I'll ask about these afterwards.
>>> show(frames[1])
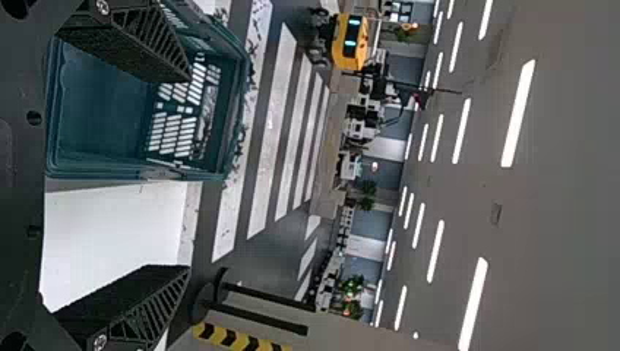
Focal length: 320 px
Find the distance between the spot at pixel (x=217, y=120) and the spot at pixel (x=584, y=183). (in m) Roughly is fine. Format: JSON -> {"answer_m": 2.9}
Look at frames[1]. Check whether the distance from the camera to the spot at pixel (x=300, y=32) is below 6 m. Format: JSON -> {"answer": true}
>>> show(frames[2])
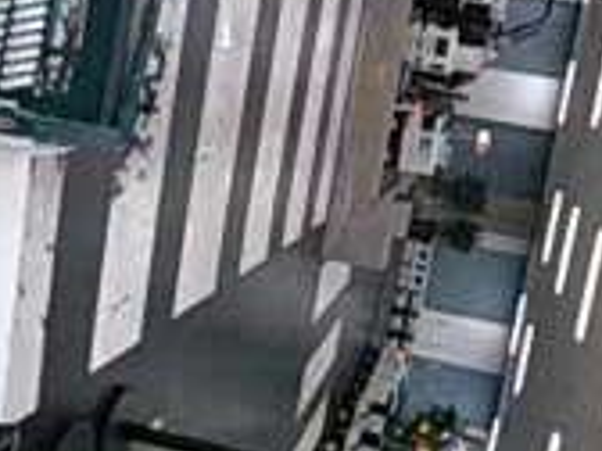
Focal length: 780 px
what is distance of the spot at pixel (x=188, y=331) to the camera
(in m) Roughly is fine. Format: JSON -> {"answer_m": 3.6}
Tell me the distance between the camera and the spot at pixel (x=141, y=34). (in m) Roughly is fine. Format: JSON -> {"answer_m": 0.5}
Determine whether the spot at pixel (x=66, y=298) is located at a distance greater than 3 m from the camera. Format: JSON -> {"answer": false}
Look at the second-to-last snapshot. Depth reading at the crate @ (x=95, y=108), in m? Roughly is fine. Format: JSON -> {"answer_m": 0.4}
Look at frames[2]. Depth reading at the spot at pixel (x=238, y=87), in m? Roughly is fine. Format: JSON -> {"answer_m": 3.6}
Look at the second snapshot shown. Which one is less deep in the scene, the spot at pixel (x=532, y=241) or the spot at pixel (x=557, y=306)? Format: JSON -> {"answer": "spot at pixel (x=557, y=306)"}
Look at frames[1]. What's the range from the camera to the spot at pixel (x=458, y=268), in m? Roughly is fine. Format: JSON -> {"answer_m": 4.8}
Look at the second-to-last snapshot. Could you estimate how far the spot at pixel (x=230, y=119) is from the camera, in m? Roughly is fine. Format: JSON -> {"answer_m": 0.5}
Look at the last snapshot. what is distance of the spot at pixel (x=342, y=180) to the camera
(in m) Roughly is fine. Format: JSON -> {"answer_m": 6.9}
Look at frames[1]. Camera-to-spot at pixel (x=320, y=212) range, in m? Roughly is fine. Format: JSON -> {"answer_m": 7.0}
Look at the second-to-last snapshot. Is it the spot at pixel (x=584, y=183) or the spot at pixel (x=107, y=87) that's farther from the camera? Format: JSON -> {"answer": "spot at pixel (x=584, y=183)"}
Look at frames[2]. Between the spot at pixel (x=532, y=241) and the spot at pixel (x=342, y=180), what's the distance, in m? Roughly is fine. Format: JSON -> {"answer_m": 8.9}
